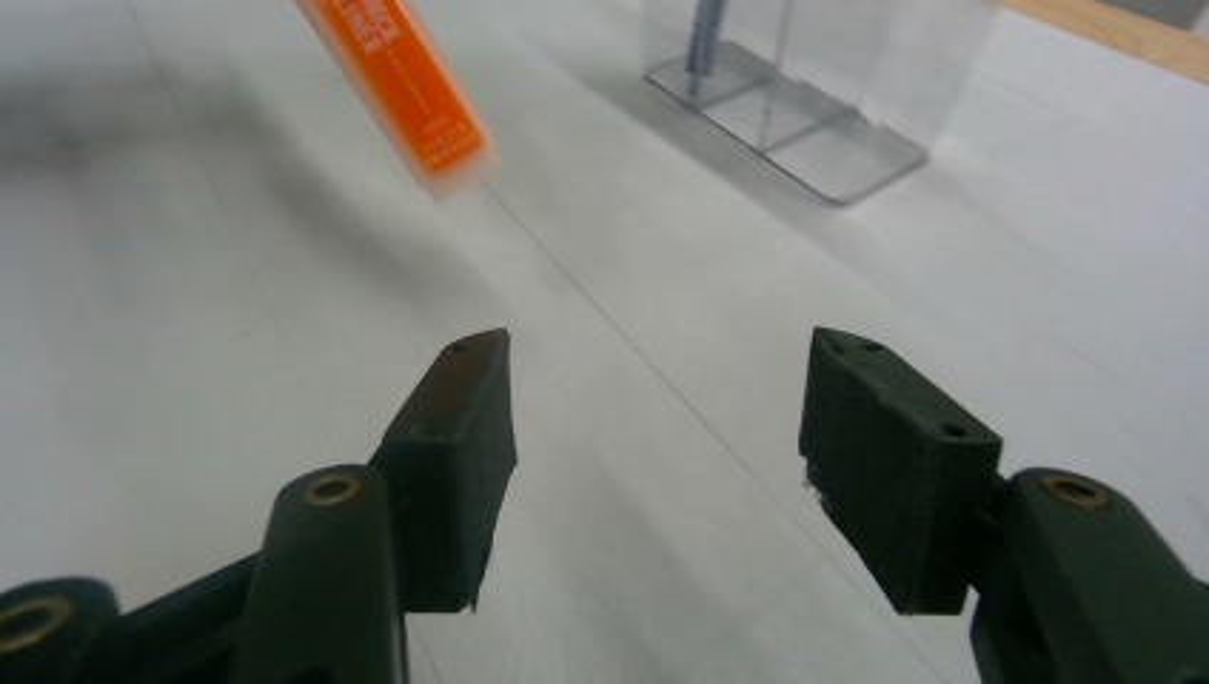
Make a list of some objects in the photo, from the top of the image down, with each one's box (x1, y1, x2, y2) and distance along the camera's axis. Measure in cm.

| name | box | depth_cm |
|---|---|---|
| orange packet | [297, 0, 499, 197] | 16.2 |
| clear plastic container | [644, 0, 995, 202] | 20.8 |

